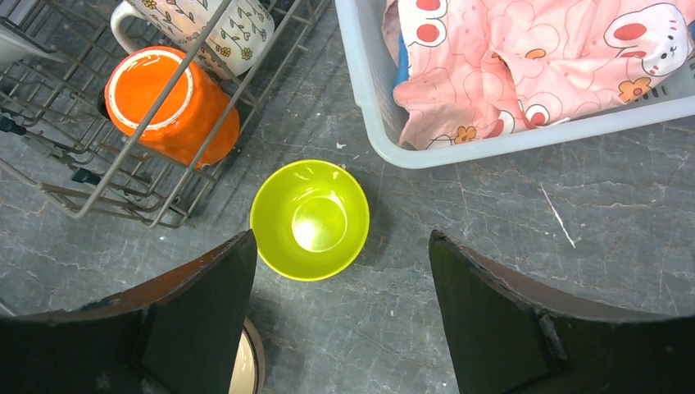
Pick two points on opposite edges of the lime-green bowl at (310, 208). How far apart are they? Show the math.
Real span ≈ 11.3 cm
Opposite edges: (293, 162), (328, 277)
Span in pixels = √((328 − 293)² + (277 − 162)²) = 120 px
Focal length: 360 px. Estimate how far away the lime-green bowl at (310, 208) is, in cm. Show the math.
Depth = focal length × real span ÷ span in pixels = 360 × 11.3 ÷ 120 = 33.9 cm
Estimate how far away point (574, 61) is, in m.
0.33
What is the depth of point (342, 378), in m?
0.34
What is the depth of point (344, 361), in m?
0.35
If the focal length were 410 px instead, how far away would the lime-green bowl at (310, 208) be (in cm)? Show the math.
Depth = focal length × real span ÷ span in pixels = 410 × 11.3 ÷ 120 = 38.6 cm
